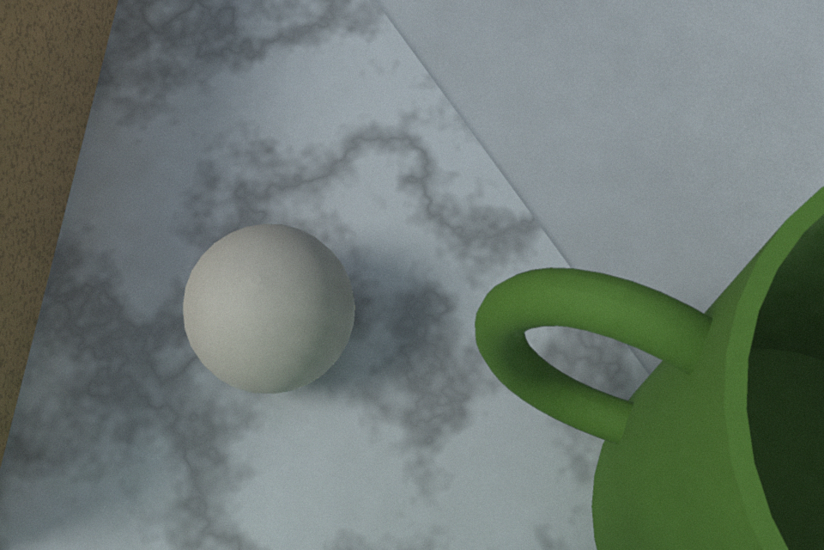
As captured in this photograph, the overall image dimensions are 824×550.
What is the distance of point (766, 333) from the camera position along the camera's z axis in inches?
8.94

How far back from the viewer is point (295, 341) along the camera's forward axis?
0.21 m

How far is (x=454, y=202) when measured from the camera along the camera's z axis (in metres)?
0.26

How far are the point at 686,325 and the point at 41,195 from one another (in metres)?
0.17

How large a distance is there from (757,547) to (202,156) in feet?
0.61

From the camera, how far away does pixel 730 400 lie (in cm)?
13.0

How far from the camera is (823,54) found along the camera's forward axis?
27.6 cm

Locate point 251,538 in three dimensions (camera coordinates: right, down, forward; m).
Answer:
(-0.038, 0.063, 0.230)

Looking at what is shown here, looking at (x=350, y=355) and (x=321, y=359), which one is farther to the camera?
(x=350, y=355)

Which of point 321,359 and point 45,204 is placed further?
point 45,204

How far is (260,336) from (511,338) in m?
0.06

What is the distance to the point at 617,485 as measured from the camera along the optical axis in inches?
7.90

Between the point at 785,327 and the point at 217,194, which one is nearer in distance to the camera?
the point at 785,327

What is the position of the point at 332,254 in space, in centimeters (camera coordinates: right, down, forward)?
(-1.9, -0.5, 22.5)

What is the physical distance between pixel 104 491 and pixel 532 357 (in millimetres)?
111

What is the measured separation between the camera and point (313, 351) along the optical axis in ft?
0.71

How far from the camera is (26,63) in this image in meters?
0.23

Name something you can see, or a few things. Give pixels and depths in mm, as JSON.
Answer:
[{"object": "mug", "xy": [697, 412], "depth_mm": 143}]
